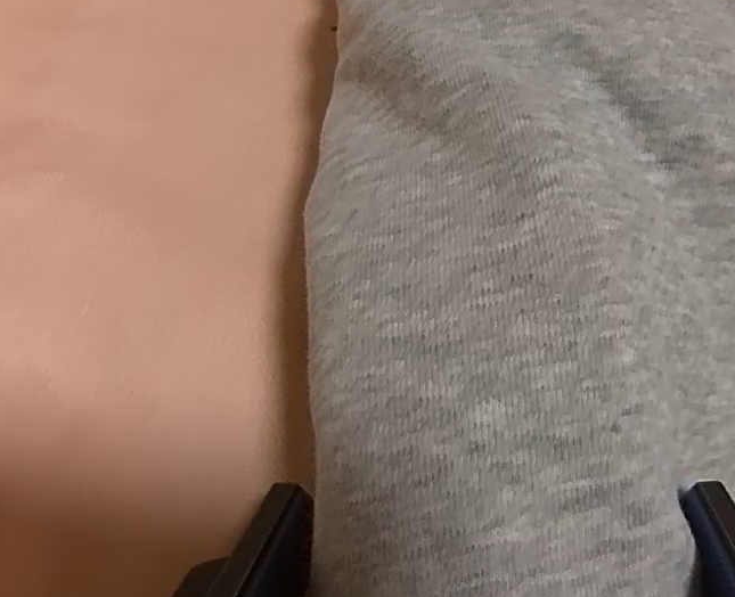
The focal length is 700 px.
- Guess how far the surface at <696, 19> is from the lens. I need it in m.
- around 0.141 m
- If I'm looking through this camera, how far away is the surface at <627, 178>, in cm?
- around 11.6 cm
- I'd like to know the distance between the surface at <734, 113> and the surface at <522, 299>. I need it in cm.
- around 7.3 cm
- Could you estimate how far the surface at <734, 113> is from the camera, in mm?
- around 131 mm
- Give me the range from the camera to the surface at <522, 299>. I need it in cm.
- around 10.2 cm
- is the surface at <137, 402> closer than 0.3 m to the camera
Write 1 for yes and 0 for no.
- 1
